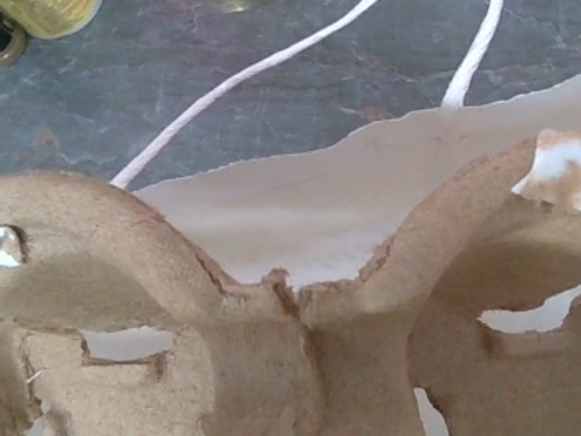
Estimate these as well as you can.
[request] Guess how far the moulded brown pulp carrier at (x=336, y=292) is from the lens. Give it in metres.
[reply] approx. 0.082 metres
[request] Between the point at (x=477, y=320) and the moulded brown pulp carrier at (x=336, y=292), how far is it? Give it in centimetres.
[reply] approx. 4.8 centimetres
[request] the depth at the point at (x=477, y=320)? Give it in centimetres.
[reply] approx. 11.9 centimetres
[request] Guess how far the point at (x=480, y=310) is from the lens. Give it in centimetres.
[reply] approx. 11.8 centimetres
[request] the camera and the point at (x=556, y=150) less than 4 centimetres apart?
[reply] no
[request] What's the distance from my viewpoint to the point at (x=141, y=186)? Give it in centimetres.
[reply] approx. 45.4 centimetres
